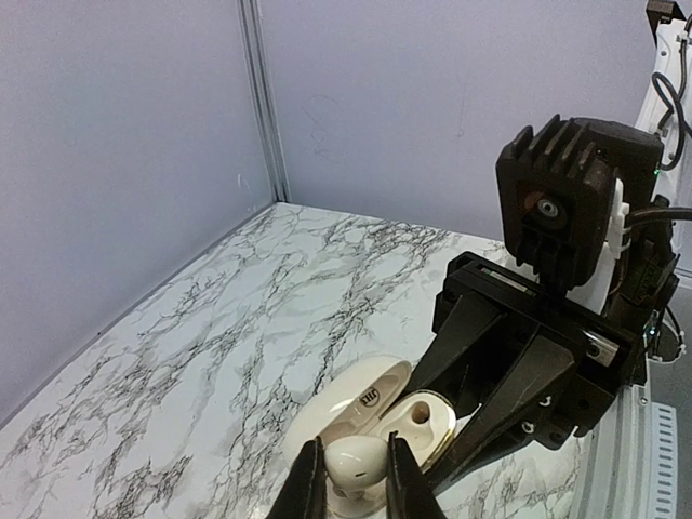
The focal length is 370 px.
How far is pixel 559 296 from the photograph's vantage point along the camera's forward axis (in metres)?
0.143

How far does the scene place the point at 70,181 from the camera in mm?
460

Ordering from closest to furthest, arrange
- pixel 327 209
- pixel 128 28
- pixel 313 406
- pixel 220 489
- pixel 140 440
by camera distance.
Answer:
pixel 313 406 → pixel 220 489 → pixel 140 440 → pixel 128 28 → pixel 327 209

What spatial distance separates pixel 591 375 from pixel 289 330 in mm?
421

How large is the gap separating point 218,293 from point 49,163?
0.366 meters

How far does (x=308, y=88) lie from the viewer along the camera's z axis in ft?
2.354

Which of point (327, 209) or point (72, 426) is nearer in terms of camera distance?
point (72, 426)

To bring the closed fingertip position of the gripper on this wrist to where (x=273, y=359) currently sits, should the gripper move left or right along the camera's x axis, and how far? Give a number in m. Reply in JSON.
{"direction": "left", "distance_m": 0.106}

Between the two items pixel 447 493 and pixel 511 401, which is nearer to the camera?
pixel 511 401

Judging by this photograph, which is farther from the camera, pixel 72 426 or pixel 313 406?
pixel 72 426

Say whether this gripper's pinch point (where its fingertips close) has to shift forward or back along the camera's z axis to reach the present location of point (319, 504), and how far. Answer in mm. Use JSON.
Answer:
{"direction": "back", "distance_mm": 29}

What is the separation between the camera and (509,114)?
55.2 centimetres

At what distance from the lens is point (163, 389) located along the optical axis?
428 millimetres

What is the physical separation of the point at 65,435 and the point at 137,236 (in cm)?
37.6

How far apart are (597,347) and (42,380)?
2.380 ft

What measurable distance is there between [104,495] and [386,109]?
0.763m

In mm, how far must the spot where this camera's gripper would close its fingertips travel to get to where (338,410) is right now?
16

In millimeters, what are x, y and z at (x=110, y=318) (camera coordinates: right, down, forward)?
(-448, 95, 572)

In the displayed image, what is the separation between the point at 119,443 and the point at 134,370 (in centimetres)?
12.7

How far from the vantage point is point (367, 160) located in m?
0.751

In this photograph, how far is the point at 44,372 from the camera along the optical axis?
455 mm

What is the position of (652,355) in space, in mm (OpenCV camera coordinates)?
(409, 120, 373)

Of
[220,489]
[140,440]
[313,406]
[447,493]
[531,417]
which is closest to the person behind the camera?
[313,406]

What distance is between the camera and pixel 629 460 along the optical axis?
0.273m

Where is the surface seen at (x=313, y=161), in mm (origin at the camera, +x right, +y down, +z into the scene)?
(-92, -245, 822)

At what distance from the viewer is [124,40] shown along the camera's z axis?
46.4 cm

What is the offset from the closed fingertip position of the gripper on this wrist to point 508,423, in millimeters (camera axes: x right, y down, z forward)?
(55, 3, 22)
